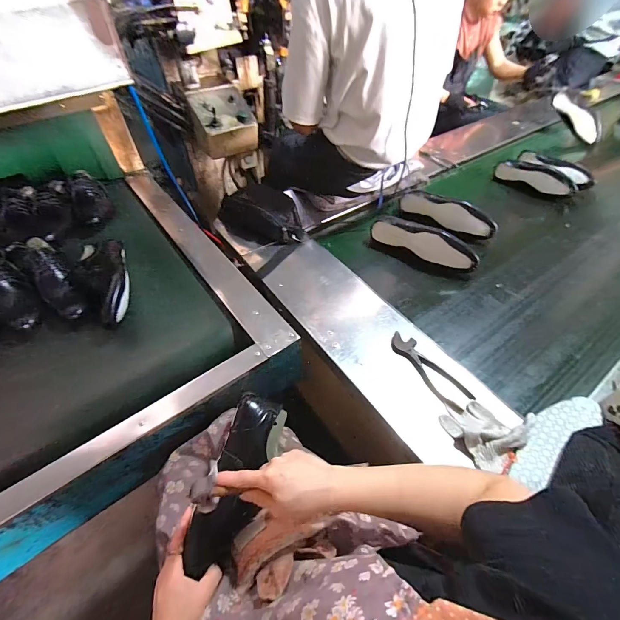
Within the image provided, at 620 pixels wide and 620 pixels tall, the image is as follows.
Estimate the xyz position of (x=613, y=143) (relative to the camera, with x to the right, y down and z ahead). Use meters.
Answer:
(1.743, -0.954, 1.813)

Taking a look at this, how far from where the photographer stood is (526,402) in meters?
0.623

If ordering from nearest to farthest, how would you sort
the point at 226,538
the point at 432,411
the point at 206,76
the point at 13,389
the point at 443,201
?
1. the point at 226,538
2. the point at 432,411
3. the point at 13,389
4. the point at 443,201
5. the point at 206,76

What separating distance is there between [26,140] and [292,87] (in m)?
0.891

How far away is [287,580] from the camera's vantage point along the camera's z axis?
1.247 ft

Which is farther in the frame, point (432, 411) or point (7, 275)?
point (7, 275)

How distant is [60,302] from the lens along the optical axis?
0.790 metres

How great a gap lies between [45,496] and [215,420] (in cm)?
28.0

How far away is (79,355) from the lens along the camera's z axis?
785 millimetres

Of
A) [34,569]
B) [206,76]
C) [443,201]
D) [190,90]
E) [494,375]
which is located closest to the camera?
[494,375]

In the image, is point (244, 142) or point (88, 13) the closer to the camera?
point (88, 13)

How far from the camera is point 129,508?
1.157m

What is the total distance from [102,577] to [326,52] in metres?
1.701

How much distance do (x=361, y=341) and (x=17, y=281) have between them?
0.839m

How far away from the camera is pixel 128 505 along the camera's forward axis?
1158 millimetres

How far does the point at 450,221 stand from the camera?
101.0cm

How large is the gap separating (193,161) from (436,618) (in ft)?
7.057

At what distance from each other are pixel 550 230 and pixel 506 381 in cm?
69.8

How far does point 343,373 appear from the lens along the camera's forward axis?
0.663m

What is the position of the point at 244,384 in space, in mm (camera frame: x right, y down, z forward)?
(-131, 151, 652)

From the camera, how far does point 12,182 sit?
113.8cm

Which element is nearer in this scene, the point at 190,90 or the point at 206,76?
the point at 190,90

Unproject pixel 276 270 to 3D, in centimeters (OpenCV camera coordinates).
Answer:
(-9.1, -10.6, 87.9)
